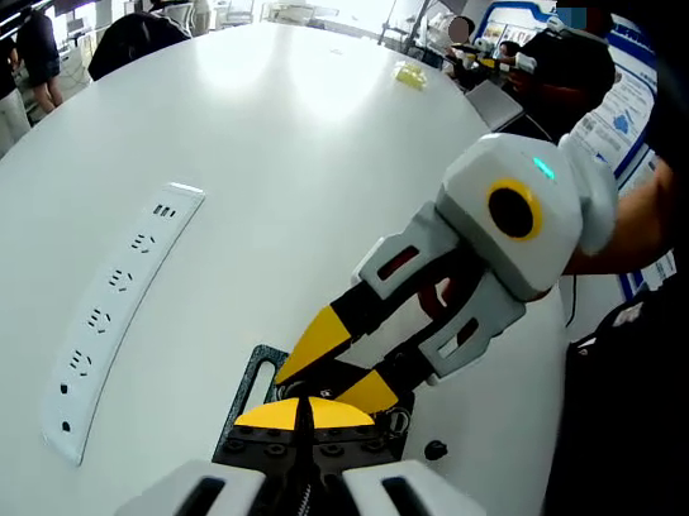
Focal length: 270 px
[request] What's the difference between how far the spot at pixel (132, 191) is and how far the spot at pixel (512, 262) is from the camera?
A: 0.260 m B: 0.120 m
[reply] B
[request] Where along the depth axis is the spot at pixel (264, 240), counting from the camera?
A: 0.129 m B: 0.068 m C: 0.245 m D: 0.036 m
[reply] C
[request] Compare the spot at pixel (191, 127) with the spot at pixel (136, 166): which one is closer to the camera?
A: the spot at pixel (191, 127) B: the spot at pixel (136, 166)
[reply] B
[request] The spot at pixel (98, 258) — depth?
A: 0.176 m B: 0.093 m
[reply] A
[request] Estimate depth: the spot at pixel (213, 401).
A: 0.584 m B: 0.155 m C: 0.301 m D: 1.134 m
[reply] B
